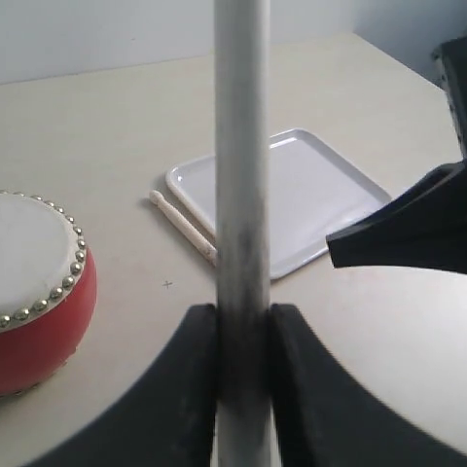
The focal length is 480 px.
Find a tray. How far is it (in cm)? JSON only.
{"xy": [320, 194], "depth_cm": 61.6}
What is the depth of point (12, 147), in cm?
56.1
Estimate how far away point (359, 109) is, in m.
0.809
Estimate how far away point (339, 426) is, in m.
0.068
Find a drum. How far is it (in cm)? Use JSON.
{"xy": [13, 276], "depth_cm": 31.1}
